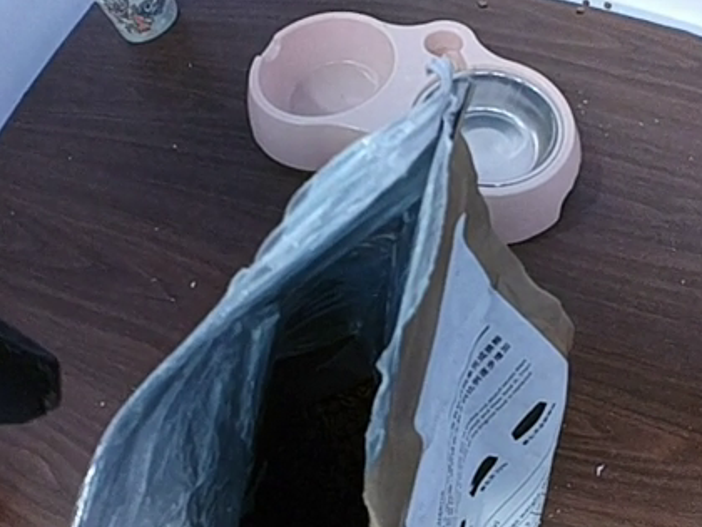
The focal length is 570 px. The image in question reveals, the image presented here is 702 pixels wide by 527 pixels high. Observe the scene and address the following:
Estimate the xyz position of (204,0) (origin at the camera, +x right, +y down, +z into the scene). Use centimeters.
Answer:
(-17.9, -31.9, 62.6)

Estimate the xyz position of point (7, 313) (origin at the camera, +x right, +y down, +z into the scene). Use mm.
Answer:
(-335, 48, 482)

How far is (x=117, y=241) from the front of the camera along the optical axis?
1.614ft

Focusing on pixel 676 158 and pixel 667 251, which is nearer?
pixel 667 251

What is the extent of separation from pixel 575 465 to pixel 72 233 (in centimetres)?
48.3

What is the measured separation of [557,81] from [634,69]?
84mm

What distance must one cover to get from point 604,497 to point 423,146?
0.341 m

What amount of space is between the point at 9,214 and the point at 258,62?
31.5 centimetres

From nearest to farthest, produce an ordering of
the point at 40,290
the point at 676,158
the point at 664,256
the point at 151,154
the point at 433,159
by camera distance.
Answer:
the point at 433,159 → the point at 664,256 → the point at 676,158 → the point at 40,290 → the point at 151,154

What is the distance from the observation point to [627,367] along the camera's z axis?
0.373 metres

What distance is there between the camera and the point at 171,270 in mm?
469

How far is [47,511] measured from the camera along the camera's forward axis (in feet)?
1.296

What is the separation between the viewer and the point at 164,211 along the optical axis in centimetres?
49.7

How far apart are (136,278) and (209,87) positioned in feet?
0.705

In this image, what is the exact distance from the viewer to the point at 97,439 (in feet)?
1.364

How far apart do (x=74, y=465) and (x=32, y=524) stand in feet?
0.227

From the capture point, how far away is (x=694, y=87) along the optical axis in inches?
18.25

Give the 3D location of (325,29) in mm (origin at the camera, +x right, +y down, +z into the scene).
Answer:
(-25, -220, 504)

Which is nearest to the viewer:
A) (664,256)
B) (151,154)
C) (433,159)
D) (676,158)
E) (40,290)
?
(433,159)

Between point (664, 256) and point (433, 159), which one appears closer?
point (433, 159)

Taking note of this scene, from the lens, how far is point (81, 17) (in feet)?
2.322

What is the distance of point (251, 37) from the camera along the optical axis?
0.579 metres
